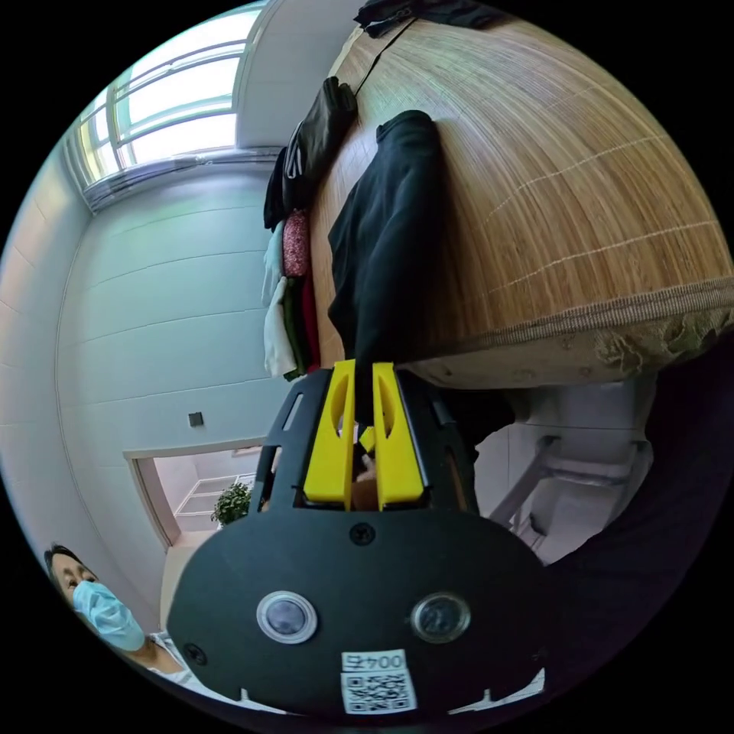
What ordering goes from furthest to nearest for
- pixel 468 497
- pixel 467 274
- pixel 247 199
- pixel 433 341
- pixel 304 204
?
pixel 247 199, pixel 304 204, pixel 433 341, pixel 467 274, pixel 468 497

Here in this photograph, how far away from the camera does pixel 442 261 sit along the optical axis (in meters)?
0.21

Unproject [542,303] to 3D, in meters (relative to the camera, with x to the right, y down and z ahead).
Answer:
(0.128, -0.050, 0.120)

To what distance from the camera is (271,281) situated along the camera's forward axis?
0.83m

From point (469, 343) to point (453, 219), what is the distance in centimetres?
13.5

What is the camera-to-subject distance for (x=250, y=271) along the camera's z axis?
1524 millimetres

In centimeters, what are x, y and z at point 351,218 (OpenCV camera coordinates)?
(-2.7, -26.1, 30.7)

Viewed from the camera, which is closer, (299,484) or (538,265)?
(299,484)

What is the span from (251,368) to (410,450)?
1688 mm

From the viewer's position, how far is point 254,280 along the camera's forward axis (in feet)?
5.04

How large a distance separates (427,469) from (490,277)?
0.17 m

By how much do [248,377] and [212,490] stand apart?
3.36 m

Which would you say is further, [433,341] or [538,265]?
[433,341]

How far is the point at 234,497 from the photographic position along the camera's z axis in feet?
6.40

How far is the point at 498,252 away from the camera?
0.482ft

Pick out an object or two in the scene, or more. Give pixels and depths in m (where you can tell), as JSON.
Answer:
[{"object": "mat", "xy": [573, 192]}, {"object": "dark trouser leg", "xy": [673, 489]}, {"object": "doorway", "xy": [206, 489], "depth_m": 3.010}]

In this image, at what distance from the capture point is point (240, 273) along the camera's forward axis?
1488mm

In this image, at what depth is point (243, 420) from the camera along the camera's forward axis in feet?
4.74
